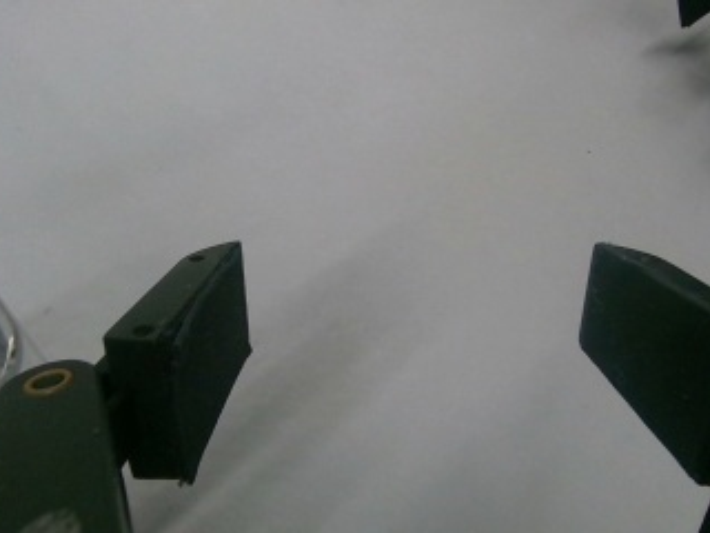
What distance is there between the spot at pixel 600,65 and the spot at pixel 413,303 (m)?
approx. 0.201 meters
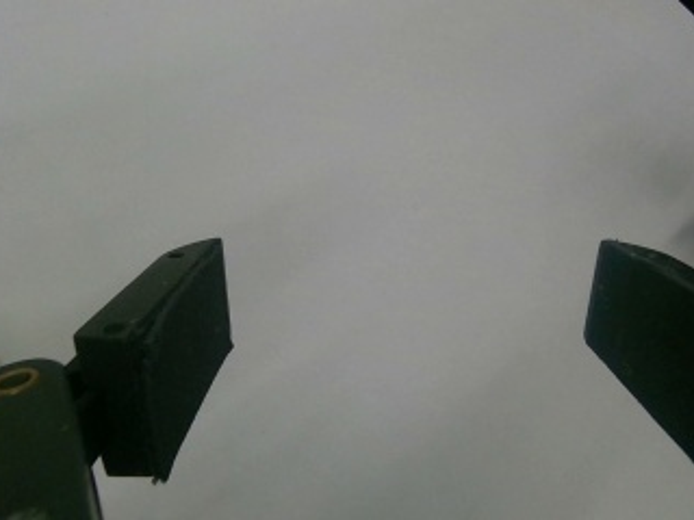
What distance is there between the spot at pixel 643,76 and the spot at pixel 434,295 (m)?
approx. 0.281 meters
